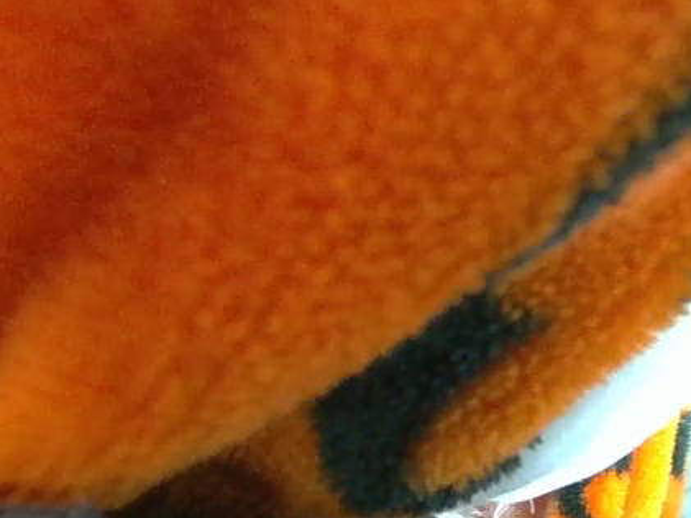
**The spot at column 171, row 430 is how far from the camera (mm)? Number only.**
56

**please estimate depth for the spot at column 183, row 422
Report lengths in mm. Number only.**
55

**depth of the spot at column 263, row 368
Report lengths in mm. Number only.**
55

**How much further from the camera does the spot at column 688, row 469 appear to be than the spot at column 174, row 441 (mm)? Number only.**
274

